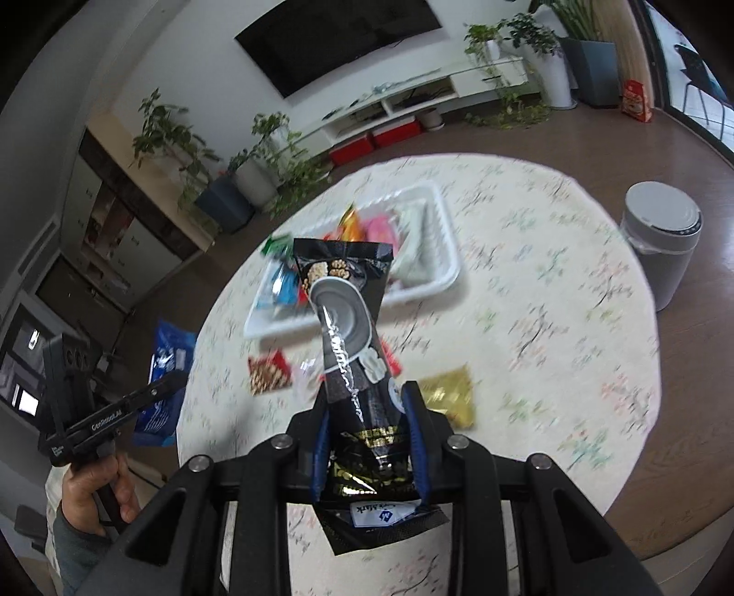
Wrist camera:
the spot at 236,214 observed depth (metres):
2.26
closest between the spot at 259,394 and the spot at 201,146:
spot at 259,394
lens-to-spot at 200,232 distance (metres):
2.63
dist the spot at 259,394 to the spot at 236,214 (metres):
2.46
